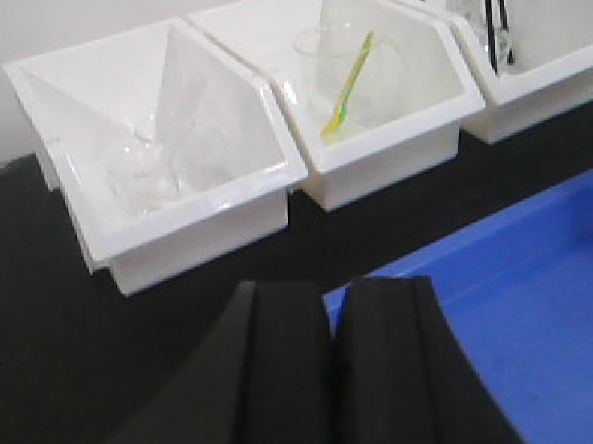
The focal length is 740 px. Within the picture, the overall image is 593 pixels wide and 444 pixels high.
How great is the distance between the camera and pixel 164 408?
0.279 feet

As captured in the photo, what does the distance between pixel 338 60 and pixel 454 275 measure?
0.206m

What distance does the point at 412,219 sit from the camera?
0.560 meters

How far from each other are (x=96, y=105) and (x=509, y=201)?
0.367 metres

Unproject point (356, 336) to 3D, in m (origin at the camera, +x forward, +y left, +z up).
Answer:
(0.103, -0.008, -0.016)

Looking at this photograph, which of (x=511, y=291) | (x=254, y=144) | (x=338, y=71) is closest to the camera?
(x=511, y=291)

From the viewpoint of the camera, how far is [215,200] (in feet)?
1.657

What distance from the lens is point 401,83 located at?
2.065 ft

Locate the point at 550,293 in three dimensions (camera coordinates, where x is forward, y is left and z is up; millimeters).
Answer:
(473, -162, -45)

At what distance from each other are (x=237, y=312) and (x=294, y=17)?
2.110 feet

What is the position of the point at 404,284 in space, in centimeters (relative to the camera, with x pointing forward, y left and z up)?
(11.6, -1.7, -1.0)

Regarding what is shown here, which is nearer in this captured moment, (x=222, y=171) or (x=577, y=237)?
(x=577, y=237)

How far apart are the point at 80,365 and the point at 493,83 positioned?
0.364 metres

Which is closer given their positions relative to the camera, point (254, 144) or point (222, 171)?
point (254, 144)

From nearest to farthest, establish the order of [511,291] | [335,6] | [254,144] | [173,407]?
[173,407] < [511,291] < [254,144] < [335,6]

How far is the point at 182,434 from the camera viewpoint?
80 mm

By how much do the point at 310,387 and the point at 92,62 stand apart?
23.72 inches

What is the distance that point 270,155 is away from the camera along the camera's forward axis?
0.534 meters

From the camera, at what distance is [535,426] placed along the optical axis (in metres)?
0.399

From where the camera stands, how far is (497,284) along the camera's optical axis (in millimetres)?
485

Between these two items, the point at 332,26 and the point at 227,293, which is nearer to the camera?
the point at 227,293

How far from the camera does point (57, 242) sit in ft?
1.965

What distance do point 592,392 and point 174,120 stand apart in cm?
41.8
